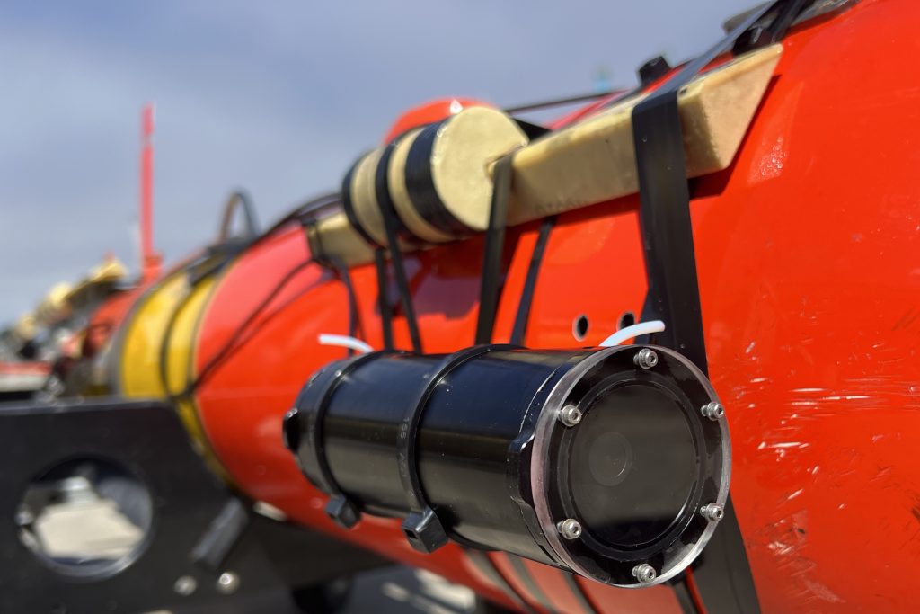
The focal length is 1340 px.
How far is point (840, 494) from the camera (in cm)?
59.4
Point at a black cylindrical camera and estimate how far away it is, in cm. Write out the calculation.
Position in the image: (524, 452)
Endpoints: (284, 426), (726, 477)
Size in the image = √((726 − 284)² + (477 − 426)²) = 445 px
Physical size ≈ 20.2 cm
Distance = focal length × physical size / size in the image = 1340 × 20.2 / 445 = 60.8 cm
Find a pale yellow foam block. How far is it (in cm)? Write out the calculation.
Position in the image: (613, 149)
Endpoints: (509, 204), (778, 59)
Size in the image = √((778 − 509)² + (204 − 59)²) = 306 px
Physical size ≈ 15.4 cm
Distance = focal length × physical size / size in the image = 1340 × 15.4 / 306 = 67.4 cm
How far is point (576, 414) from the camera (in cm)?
58.3
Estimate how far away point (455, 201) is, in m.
0.759
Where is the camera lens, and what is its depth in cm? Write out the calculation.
Position in the image: (631, 466)
Endpoints: (623, 548), (641, 385)
Size in the image = √((641 − 623)² + (548 − 385)²) = 164 px
Physical size ≈ 7.4 cm
Distance = focal length × physical size / size in the image = 1340 × 7.4 / 164 = 60.5 cm
